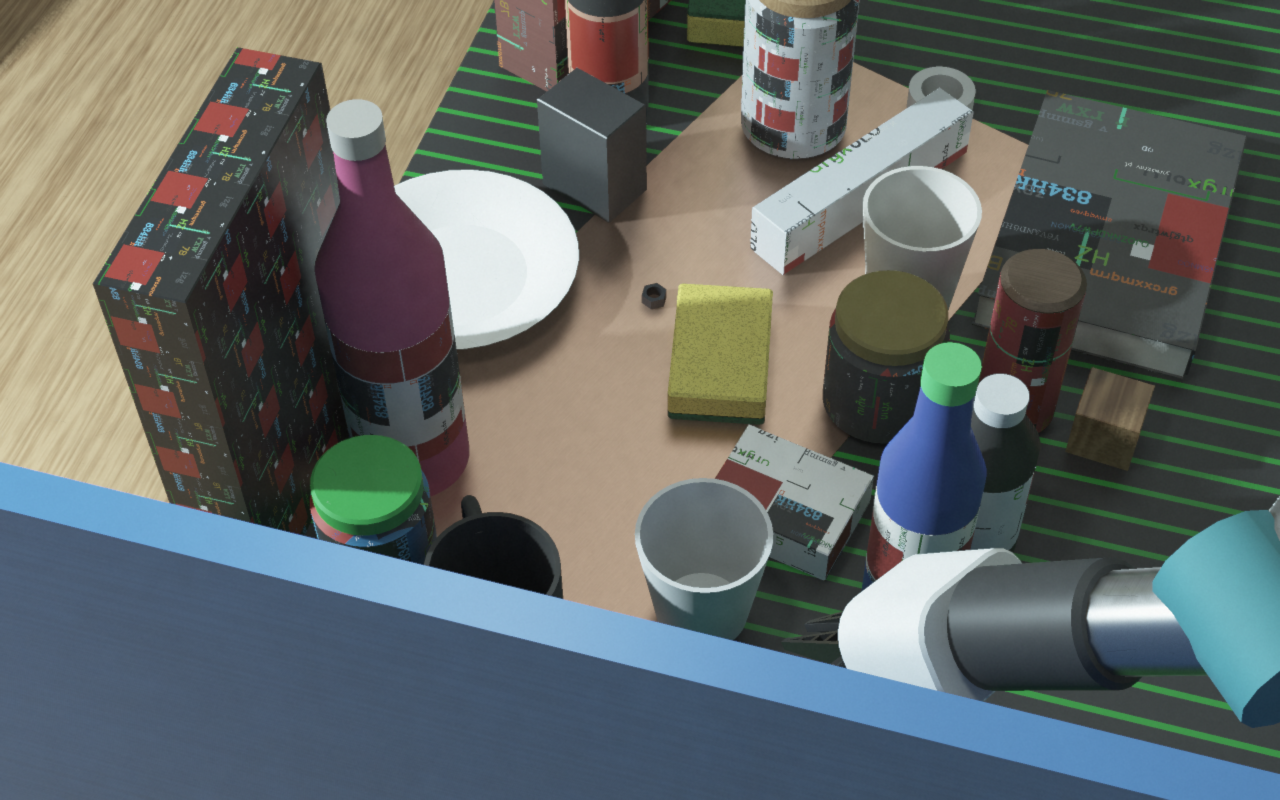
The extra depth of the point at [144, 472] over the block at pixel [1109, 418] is 0.87 meters.
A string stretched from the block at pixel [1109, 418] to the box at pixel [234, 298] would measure 0.56 meters.
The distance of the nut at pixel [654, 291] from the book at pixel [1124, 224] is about 0.33 meters.
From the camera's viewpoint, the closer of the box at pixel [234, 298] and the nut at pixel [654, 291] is the box.
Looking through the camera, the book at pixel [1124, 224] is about 1.34 meters away.
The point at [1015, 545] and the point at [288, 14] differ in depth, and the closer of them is the point at [1015, 545].
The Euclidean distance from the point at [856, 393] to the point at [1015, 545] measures 0.14 meters.
